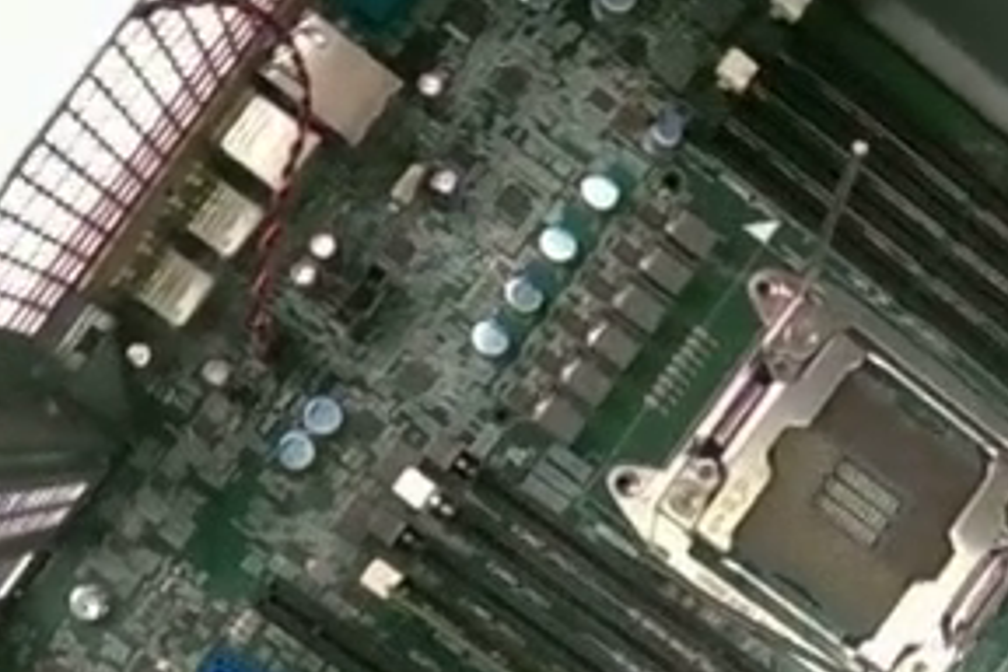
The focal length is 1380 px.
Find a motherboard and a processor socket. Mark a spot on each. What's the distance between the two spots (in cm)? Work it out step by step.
Motherboard: pixel (670, 460), depth ~ 32.6 cm
Processor socket: pixel (855, 502), depth ~ 33.1 cm
Gap across the image ~ 4.6 cm
Depth gap = 33.1 - 32.6 = 0.5 cm
Total distance = sqrt(gap across the image**2 + depth gap**2) = sqrt(4.6**2 + 0.5**2) = 4.6 cm
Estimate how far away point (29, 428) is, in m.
0.25
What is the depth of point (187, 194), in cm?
29.5
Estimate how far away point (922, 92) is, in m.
0.33
